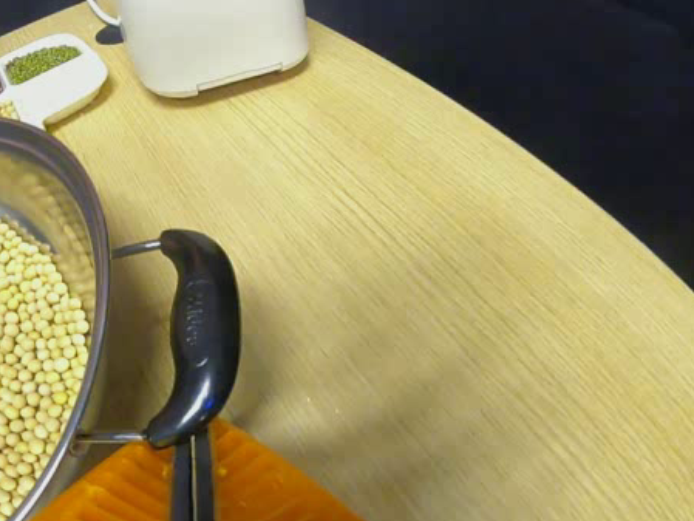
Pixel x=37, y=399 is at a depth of 0.162 m.
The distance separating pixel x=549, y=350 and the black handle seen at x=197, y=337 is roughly 0.145 m.
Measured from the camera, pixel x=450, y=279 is 0.215 m away.
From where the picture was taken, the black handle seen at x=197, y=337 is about 0.123 m away.
